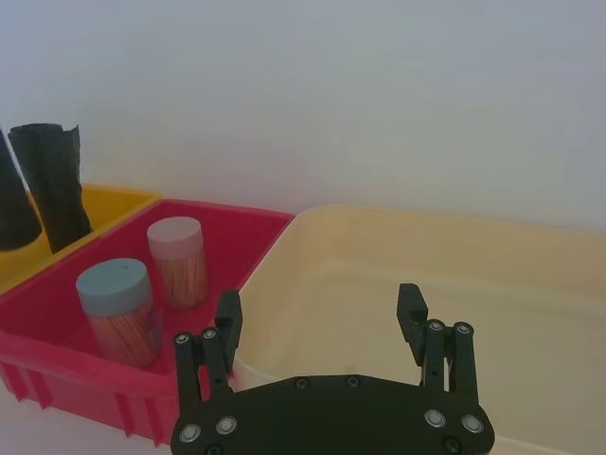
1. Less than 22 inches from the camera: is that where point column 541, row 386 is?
yep
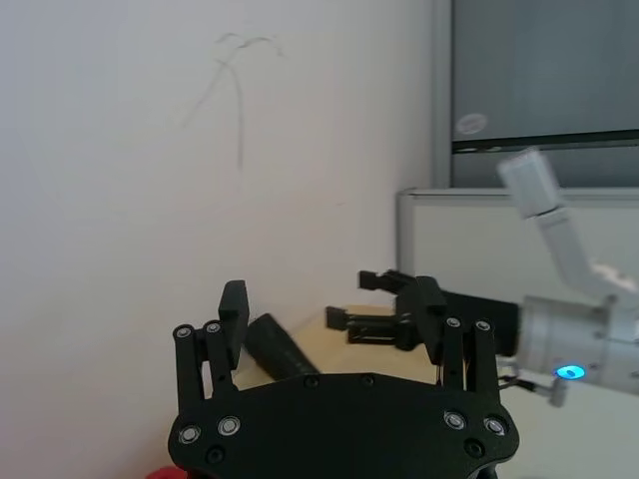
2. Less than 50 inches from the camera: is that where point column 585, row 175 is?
yep
